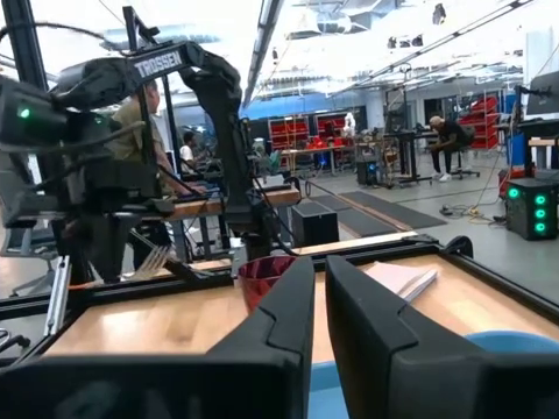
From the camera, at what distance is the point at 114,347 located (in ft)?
1.88

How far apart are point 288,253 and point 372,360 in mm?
704

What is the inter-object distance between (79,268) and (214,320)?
1.031 feet

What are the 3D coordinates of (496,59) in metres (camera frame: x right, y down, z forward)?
(2.953, -2.033, 5.026)

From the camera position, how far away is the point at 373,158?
17.230 feet

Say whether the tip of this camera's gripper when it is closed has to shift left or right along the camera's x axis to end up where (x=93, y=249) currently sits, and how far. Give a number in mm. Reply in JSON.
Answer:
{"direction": "left", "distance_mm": 220}

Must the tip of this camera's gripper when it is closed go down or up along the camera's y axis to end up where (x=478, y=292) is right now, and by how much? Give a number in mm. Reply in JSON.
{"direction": "down", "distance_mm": 112}

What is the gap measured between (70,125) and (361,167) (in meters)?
5.12

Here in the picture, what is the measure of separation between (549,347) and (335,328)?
41.8 centimetres

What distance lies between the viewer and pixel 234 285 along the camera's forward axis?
0.75 metres

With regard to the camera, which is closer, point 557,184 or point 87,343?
point 87,343

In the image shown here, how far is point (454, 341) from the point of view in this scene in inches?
2.38

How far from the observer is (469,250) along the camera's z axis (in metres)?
0.73

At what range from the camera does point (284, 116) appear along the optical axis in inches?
206.91

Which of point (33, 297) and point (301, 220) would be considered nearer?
point (33, 297)

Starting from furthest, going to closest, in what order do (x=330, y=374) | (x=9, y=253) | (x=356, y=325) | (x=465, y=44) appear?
(x=465, y=44)
(x=9, y=253)
(x=330, y=374)
(x=356, y=325)

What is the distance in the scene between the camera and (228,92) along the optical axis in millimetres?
656

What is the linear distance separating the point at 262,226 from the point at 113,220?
0.34 metres

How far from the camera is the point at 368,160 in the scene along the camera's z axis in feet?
17.30

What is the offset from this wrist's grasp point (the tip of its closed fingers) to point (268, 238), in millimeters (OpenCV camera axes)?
(-35, 38, 640)

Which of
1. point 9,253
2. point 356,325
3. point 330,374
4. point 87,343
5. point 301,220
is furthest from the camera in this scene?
point 9,253

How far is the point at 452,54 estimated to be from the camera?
5044 mm

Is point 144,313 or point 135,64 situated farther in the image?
point 144,313

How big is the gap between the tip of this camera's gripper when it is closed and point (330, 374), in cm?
35.3

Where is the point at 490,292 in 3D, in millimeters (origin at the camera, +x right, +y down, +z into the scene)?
(327, 129, 575)

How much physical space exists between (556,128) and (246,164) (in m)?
3.55

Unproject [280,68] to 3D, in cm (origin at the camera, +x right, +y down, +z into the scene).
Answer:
(1.1, -195.6, 522.3)
